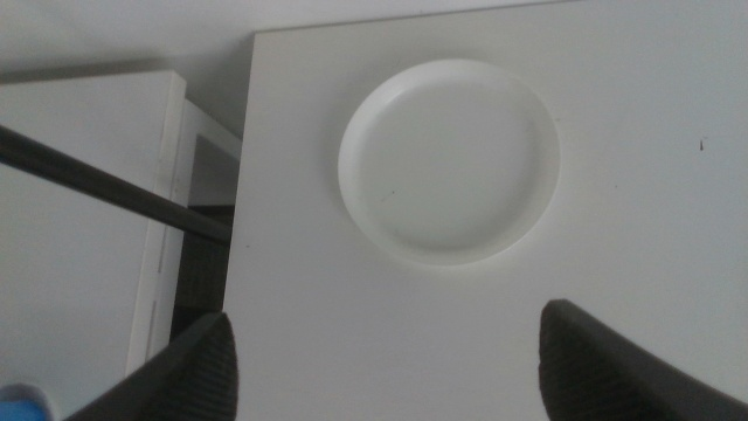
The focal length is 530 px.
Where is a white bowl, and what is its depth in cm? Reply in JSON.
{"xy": [450, 160], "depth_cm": 46.0}
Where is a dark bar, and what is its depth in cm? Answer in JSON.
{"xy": [106, 188], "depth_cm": 34.5}
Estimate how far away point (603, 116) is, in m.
0.438
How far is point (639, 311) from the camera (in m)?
0.392
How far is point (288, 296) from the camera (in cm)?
46.4
